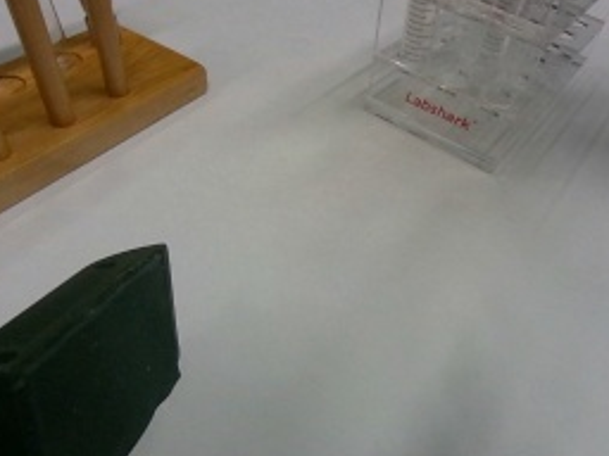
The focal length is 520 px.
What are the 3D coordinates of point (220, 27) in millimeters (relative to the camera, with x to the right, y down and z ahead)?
(-51, -125, 336)

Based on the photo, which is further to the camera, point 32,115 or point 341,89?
point 341,89

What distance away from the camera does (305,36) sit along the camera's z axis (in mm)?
336

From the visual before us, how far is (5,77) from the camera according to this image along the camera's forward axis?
0.258m

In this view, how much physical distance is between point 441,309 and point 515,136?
0.436ft

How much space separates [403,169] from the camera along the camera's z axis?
0.825 ft

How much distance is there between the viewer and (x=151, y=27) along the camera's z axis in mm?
329

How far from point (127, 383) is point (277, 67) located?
0.259 metres

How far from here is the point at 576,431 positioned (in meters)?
0.161

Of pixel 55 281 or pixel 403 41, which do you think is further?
pixel 403 41

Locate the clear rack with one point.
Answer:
(488, 46)

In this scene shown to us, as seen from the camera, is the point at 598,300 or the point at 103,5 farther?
the point at 103,5

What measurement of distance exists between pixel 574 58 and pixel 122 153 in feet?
0.955

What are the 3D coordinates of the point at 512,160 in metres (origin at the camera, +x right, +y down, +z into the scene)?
(0.110, -0.036, 0.261)

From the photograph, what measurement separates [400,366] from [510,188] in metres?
0.118

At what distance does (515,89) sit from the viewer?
22.8cm

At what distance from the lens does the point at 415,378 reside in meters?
0.174

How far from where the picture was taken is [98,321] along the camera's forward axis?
0.070 m
